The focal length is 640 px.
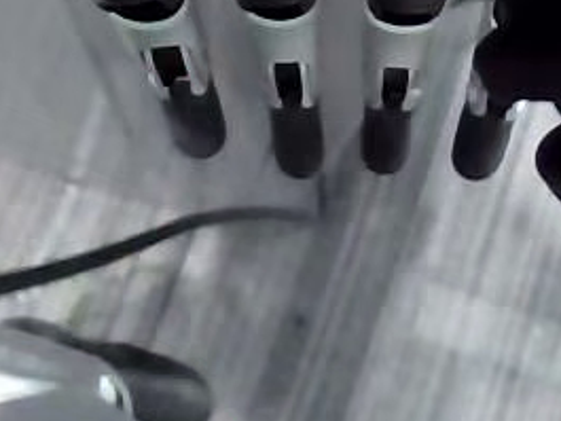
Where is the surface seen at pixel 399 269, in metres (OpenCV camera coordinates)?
(0.124, 0.062, 0.654)

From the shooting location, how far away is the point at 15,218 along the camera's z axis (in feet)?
2.089

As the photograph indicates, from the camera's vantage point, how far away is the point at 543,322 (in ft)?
2.179

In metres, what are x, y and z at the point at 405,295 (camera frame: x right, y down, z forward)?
(0.130, 0.088, 0.650)

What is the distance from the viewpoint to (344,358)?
0.631 m

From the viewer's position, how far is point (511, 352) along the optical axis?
2.147ft

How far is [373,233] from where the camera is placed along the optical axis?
2.153ft

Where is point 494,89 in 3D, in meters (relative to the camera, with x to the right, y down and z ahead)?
(0.021, -0.012, 0.064)

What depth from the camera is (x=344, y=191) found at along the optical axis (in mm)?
660

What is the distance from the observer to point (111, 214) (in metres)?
0.643

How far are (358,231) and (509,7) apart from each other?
1.969 feet

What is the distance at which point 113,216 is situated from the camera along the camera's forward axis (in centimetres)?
64.2

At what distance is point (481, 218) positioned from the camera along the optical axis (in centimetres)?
67.4

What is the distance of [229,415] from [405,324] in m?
0.200
